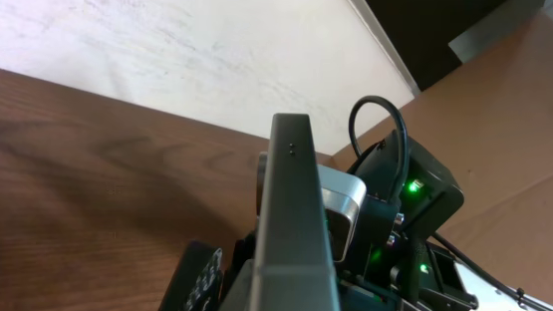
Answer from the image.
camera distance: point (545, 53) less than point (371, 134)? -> yes
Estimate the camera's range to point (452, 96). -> 98.0 cm
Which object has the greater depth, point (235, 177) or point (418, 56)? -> point (418, 56)
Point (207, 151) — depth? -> 63.4 cm
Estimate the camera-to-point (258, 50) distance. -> 56.6 cm
